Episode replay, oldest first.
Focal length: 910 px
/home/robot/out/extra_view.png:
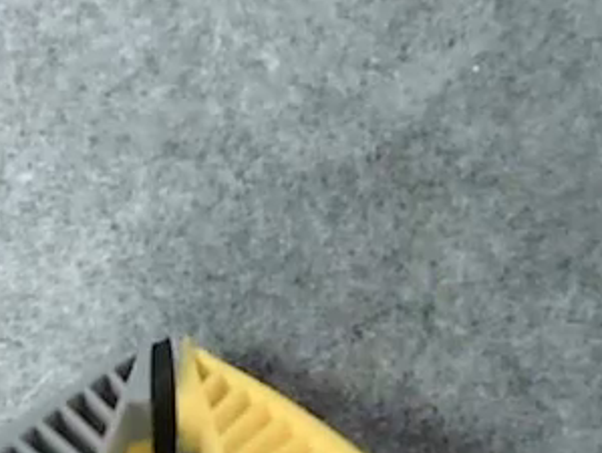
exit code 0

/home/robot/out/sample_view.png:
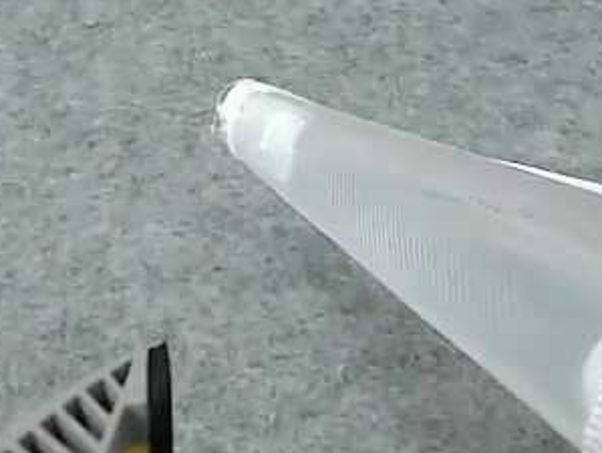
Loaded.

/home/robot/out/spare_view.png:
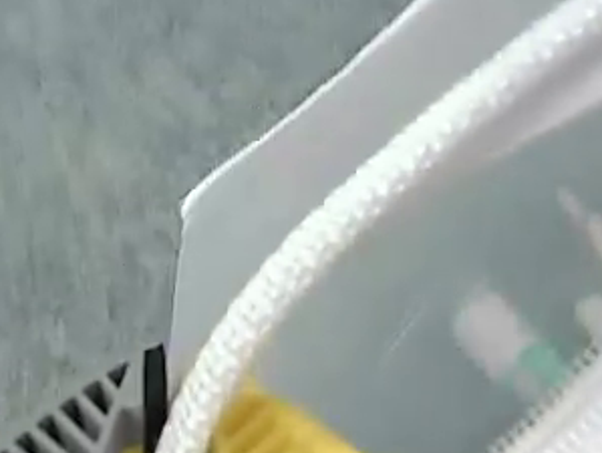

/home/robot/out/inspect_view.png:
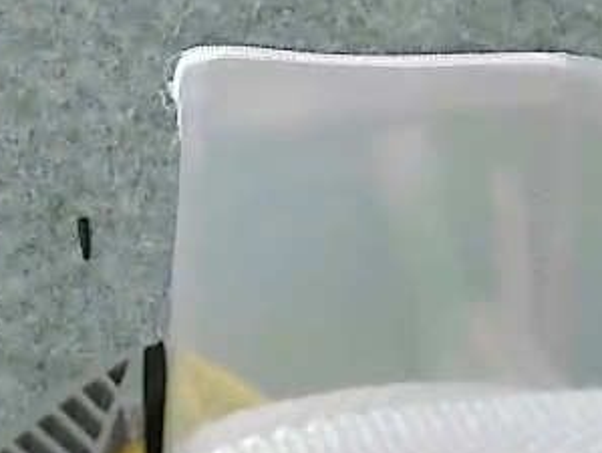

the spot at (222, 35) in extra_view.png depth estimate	14 cm
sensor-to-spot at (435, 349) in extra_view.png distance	13 cm
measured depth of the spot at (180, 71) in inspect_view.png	27 cm
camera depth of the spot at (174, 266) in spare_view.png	32 cm
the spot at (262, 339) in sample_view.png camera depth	30 cm
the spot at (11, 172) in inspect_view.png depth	26 cm
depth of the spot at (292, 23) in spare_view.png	37 cm
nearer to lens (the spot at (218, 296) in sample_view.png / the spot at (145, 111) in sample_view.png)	the spot at (218, 296) in sample_view.png
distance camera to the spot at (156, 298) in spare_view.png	31 cm
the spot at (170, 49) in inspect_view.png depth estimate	28 cm
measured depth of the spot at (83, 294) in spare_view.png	31 cm
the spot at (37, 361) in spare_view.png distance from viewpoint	30 cm
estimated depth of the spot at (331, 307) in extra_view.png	13 cm
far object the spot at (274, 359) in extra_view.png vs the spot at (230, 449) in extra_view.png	the spot at (274, 359) in extra_view.png
